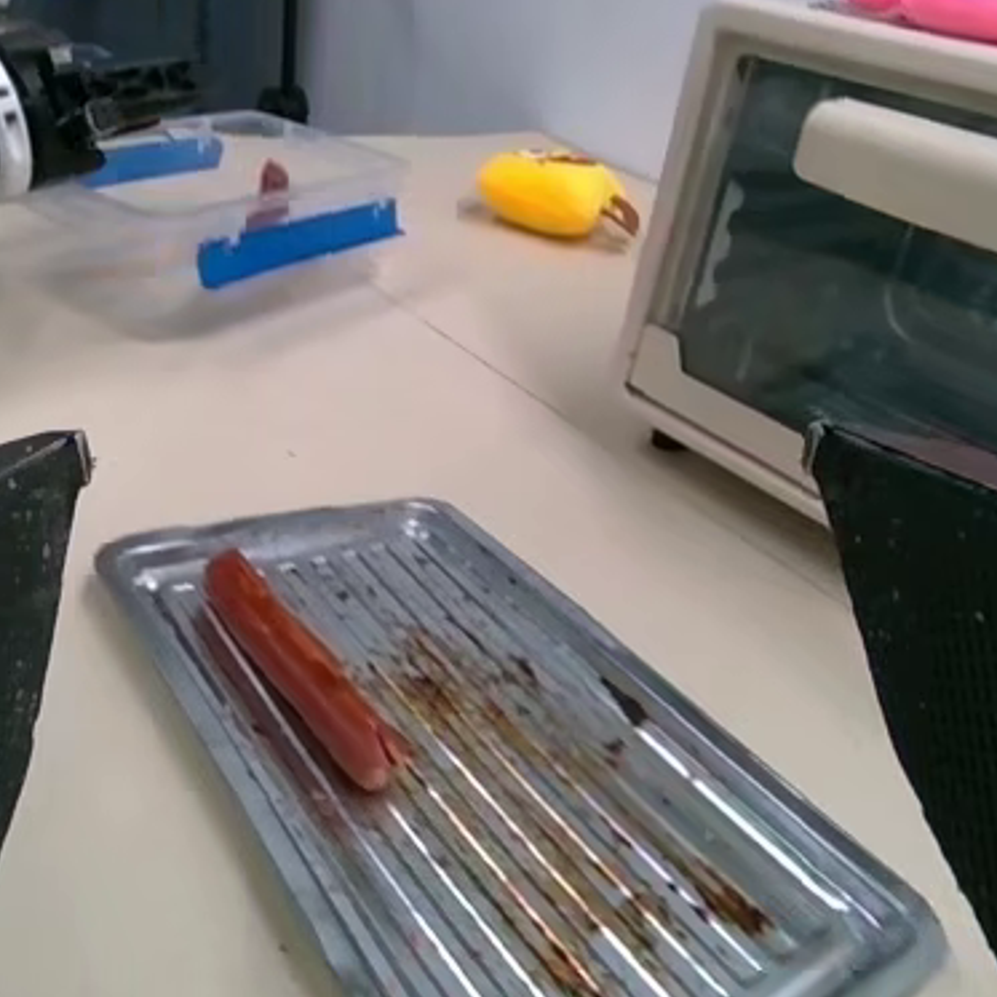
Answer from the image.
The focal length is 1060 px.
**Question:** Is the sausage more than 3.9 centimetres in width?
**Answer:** No

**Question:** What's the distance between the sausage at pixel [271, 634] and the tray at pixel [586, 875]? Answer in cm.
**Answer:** ~11 centimetres

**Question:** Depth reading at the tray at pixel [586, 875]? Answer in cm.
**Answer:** ~26 centimetres

